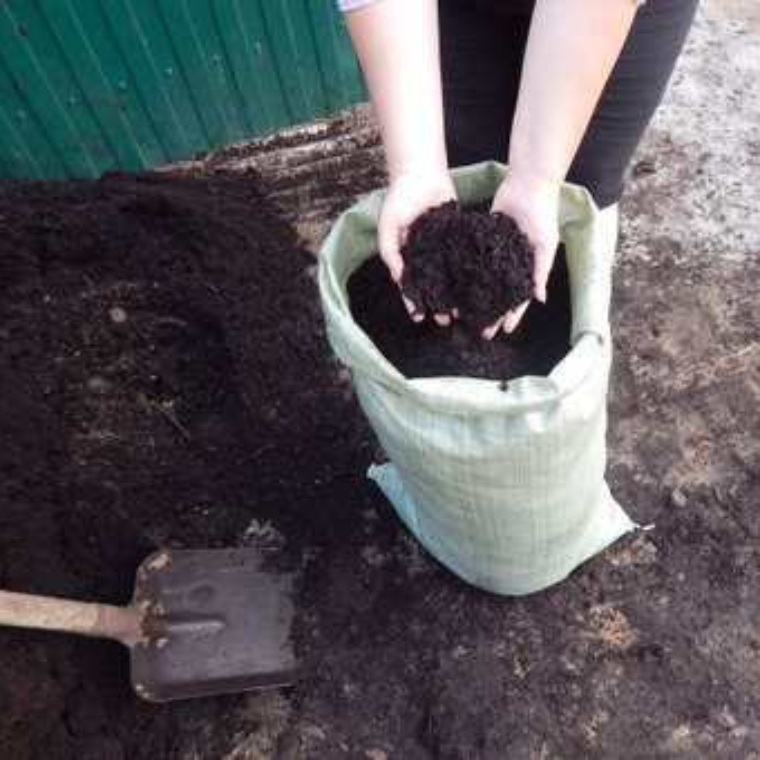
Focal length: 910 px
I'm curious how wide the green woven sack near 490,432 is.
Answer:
About 1.1 ft.
